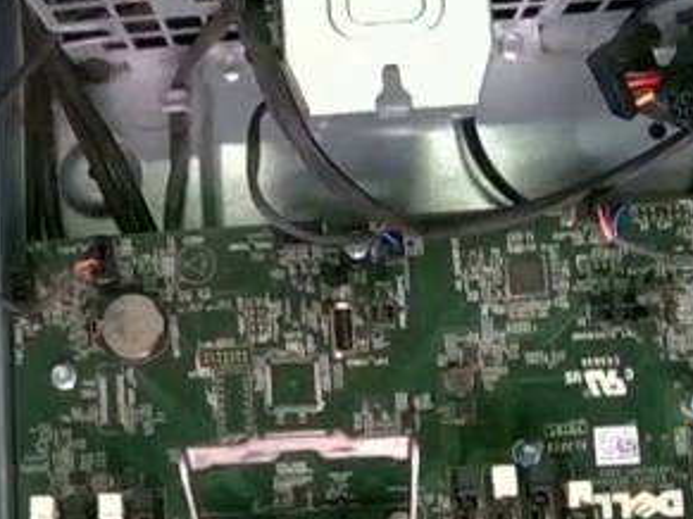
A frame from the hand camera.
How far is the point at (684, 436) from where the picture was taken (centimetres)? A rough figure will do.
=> 29 centimetres
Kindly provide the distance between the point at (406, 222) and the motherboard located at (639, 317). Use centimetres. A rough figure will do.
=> 8 centimetres
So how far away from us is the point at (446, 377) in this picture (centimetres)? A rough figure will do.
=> 29 centimetres
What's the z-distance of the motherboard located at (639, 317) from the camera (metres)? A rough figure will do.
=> 0.29 metres
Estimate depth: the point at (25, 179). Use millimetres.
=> 311 millimetres
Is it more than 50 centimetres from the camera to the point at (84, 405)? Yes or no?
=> No
